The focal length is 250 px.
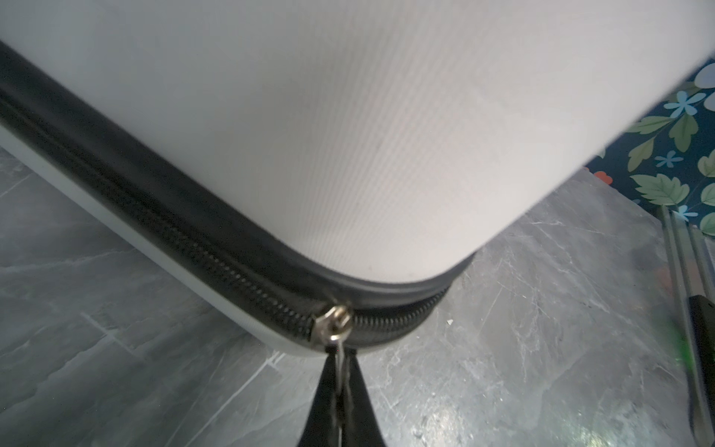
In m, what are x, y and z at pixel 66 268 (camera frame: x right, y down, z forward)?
(-0.184, 0.026, 0.163)

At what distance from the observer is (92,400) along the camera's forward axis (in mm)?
134

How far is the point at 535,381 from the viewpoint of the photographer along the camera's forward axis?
0.685ft

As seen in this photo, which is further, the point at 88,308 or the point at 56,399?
the point at 88,308

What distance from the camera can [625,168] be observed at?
0.450 m

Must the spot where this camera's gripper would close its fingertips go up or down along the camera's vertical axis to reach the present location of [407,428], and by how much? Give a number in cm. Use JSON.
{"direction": "down", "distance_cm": 7.6}

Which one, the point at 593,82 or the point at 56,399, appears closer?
the point at 593,82

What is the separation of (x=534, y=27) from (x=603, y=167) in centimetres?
62.4

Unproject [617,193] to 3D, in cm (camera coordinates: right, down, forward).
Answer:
(48.1, -5.3, 44.2)

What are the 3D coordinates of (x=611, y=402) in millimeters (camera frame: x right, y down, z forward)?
(231, 143, 217)

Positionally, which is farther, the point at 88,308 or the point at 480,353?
the point at 480,353

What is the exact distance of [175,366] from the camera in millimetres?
152

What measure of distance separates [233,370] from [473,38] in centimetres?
18.8

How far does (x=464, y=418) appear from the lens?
0.178 m

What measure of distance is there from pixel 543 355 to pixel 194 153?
29.7 centimetres

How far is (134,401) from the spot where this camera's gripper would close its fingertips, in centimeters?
13.2

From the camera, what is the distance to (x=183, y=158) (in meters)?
0.068

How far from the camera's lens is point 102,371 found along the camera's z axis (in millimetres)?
142

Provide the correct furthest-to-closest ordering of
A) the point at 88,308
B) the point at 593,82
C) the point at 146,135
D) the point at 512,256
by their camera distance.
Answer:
the point at 512,256, the point at 88,308, the point at 146,135, the point at 593,82

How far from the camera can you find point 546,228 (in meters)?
0.327

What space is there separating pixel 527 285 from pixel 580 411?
10.2 centimetres

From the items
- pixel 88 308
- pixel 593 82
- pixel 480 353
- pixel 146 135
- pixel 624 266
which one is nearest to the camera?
pixel 593 82

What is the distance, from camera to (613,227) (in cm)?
37.5

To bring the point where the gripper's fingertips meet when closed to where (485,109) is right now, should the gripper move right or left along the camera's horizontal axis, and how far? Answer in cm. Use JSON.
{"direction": "right", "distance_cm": 2.7}

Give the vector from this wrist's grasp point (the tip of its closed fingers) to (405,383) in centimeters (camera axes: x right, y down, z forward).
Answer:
(4.4, 5.6, 8.7)

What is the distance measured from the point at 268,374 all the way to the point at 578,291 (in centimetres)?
33.4

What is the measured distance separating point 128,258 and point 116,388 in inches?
3.06
